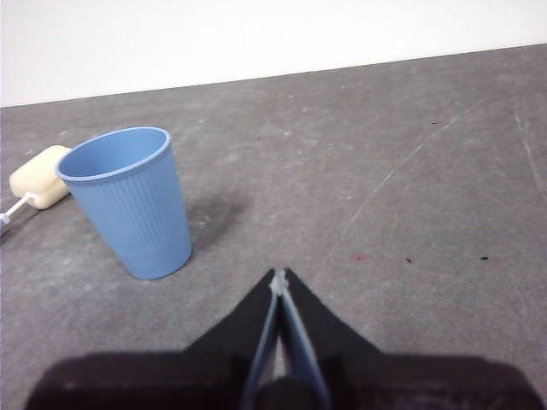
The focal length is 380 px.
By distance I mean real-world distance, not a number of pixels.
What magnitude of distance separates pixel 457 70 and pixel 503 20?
0.140m

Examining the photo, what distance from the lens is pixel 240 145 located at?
0.508 meters

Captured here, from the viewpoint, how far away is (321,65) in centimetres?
72.8

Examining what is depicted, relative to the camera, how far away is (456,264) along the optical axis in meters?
0.278

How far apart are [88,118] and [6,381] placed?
55.4 centimetres

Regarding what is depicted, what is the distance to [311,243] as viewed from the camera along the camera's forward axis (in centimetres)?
32.4

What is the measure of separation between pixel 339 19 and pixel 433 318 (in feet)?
1.923

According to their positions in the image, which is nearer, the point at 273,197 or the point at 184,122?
the point at 273,197

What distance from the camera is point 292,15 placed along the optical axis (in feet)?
2.243

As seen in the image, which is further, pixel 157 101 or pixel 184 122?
pixel 157 101

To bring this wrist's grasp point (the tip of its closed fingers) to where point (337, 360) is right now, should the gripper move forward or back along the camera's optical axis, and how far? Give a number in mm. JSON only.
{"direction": "back", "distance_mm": 70}

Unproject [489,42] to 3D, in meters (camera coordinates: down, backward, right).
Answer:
(-0.277, -0.663, 0.358)

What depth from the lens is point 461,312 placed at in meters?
0.245

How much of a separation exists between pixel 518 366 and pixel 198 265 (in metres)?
0.231

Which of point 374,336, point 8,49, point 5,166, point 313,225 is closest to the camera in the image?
point 374,336

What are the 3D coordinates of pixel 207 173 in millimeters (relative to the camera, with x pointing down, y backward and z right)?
(-36, -459, -87)

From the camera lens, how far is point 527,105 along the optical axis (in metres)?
0.463

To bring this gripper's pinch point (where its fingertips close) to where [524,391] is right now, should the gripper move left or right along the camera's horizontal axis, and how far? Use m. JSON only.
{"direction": "right", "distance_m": 0.034}

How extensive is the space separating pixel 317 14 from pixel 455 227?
51.4 centimetres

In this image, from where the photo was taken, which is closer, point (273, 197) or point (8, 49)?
point (273, 197)

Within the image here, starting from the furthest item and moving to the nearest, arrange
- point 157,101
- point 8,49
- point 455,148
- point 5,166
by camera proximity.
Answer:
point 8,49
point 157,101
point 5,166
point 455,148

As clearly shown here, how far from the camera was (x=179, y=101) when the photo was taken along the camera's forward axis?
2.317ft

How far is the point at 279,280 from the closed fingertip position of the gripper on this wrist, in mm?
16

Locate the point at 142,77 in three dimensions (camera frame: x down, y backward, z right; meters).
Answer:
(-0.259, -0.790, -0.282)

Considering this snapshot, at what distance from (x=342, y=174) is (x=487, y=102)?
9.24 inches

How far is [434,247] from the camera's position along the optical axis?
11.63 inches

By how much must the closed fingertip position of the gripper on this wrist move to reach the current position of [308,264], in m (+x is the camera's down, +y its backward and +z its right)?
(0.022, -0.170, 0.022)
